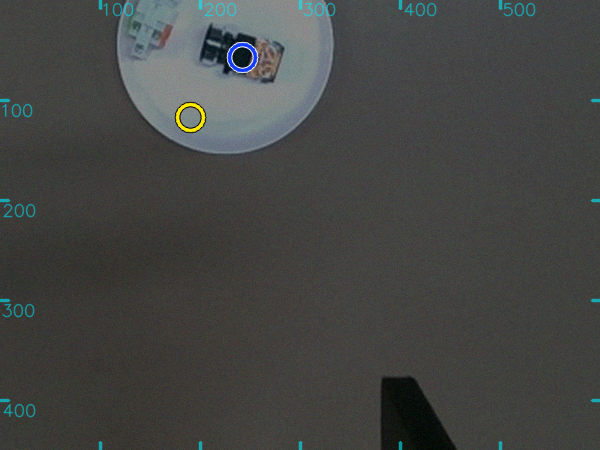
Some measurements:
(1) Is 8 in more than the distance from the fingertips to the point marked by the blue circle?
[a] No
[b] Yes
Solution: [a]
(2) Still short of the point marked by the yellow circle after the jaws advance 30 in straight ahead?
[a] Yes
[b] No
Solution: [b]
